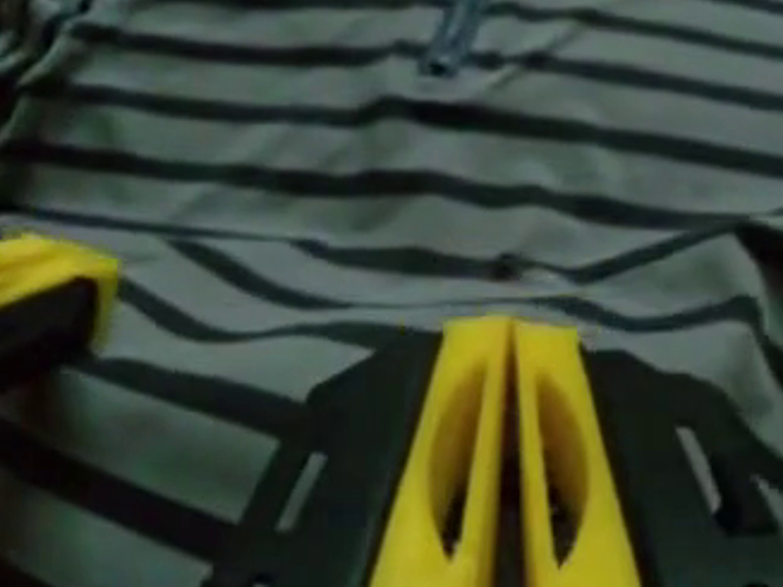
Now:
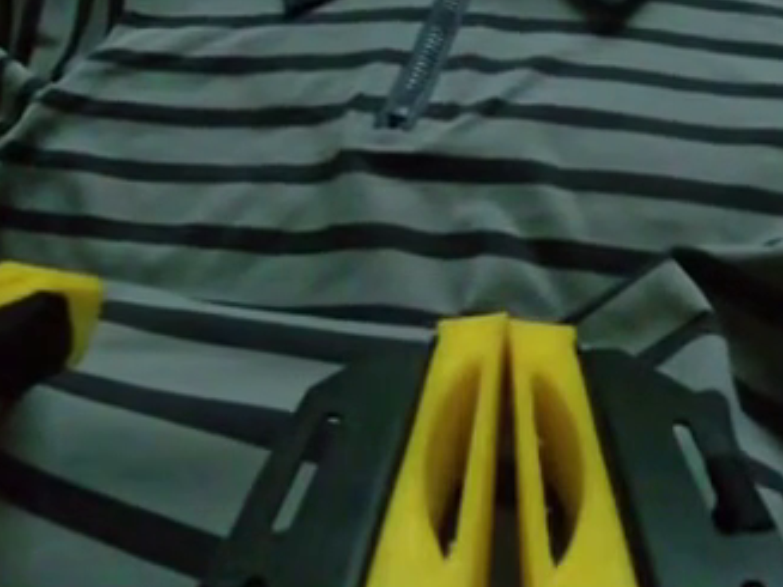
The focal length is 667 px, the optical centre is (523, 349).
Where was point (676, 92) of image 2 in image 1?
[718, 52]
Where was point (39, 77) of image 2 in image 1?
[66, 10]
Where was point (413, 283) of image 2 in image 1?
[453, 230]
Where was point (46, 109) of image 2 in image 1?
[75, 42]
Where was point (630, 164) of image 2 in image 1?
[672, 124]
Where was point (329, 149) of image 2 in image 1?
[368, 94]
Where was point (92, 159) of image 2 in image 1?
[124, 94]
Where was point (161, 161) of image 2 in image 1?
[196, 99]
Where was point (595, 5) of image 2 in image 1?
out of view
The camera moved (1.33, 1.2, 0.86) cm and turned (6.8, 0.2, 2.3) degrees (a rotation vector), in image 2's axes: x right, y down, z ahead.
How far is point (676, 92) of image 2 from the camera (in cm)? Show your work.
Match in image 1: (718, 52)
Lens distortion: too large to triangulate
Depth by eye ≈ 27.9 cm
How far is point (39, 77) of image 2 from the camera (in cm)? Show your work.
Match in image 1: (66, 10)
Lens distortion: too large to triangulate
Depth by eye ≈ 30.0 cm
